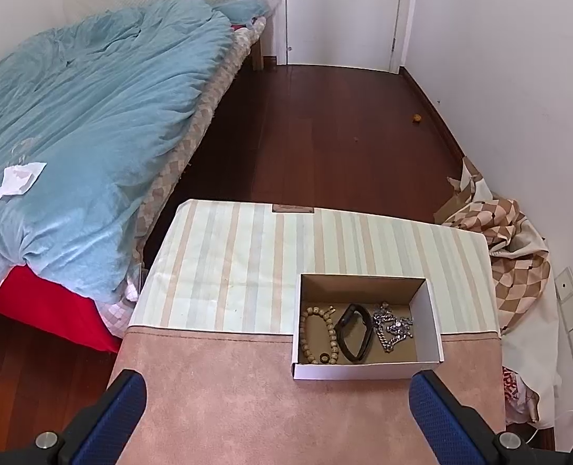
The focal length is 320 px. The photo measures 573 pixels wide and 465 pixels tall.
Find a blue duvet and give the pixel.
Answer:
(63, 132)

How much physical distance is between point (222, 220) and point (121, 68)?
0.732 metres

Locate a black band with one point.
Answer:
(355, 331)

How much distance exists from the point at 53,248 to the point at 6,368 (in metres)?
0.830

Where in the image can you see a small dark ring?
(324, 358)

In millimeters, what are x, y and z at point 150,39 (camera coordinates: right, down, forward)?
(-566, -862, 1122)

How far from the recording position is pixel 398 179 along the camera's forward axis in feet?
4.397

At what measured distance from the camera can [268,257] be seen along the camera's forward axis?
1.659 feet

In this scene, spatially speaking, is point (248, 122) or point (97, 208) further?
point (248, 122)

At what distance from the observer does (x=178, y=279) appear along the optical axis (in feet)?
1.560

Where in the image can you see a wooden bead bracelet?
(318, 334)

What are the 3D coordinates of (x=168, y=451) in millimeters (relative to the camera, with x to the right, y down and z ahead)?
(-146, 264, 308)

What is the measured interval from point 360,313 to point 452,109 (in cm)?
151.0

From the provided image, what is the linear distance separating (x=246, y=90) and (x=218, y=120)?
42.3 cm

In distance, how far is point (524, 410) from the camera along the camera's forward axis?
56.6 centimetres

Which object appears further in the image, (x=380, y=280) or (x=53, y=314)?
(x=53, y=314)

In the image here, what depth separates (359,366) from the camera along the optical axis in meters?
0.322

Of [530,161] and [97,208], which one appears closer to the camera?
[97,208]

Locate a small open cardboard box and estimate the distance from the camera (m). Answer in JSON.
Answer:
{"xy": [431, 328], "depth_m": 0.362}

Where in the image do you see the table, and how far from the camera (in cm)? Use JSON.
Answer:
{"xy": [274, 446], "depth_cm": 32.0}

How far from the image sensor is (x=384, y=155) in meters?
1.447

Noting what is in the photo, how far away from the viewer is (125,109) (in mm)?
597

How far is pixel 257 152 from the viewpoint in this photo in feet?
4.716
